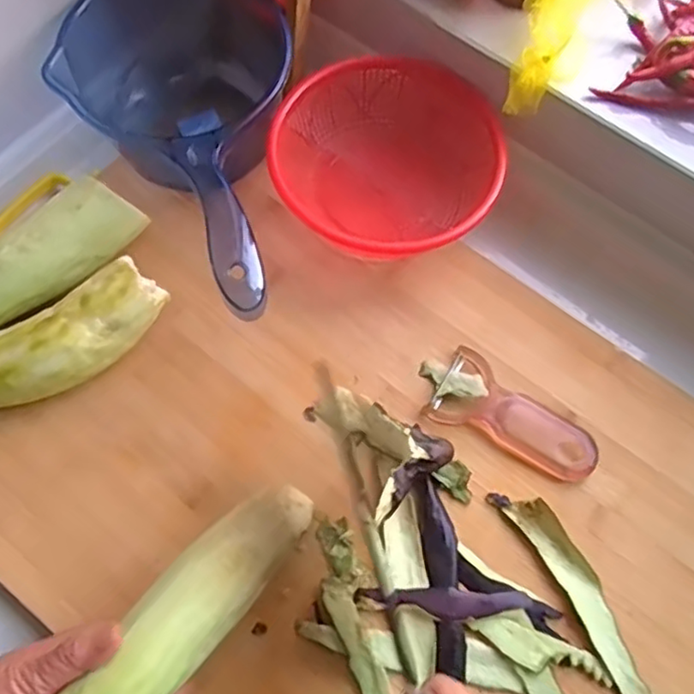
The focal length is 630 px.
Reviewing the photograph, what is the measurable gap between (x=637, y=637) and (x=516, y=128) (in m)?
0.487

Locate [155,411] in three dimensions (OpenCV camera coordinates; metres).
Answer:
(-0.139, 0.047, 0.460)

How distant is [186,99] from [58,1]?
12.1cm

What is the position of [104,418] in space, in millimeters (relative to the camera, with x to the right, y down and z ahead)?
(-174, 51, 455)

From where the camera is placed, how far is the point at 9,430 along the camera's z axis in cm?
44.8

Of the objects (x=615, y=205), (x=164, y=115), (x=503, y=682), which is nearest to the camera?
(x=503, y=682)

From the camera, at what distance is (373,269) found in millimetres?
507

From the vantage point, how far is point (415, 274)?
508 mm

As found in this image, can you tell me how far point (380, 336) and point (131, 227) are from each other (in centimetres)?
20.4

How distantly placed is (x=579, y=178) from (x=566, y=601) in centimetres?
45.3

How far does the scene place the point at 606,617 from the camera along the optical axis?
16.27 inches

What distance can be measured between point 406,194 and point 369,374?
0.585ft

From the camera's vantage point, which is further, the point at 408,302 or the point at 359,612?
the point at 408,302

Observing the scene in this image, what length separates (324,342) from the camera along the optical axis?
0.481 m

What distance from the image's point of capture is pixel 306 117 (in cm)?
52.7

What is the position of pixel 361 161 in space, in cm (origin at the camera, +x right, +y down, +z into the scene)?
(1.3, -16.2, 55.3)

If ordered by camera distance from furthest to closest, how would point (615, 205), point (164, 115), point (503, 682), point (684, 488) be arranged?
point (615, 205) → point (164, 115) → point (684, 488) → point (503, 682)

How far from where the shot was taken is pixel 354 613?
40.7 centimetres

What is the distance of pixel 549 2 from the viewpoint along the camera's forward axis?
0.455 m

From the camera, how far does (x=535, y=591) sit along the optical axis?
417 mm

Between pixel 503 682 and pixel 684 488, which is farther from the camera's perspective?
pixel 684 488

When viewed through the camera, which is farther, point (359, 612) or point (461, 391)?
point (461, 391)

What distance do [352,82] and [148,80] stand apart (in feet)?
0.576
